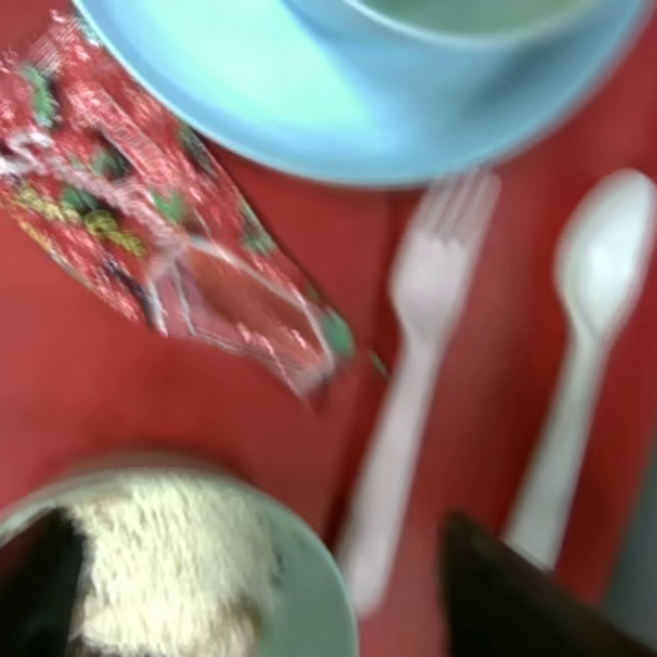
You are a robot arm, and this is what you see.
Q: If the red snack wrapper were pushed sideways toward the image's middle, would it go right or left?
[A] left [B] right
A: B
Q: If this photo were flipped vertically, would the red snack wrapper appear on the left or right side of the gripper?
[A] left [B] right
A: A
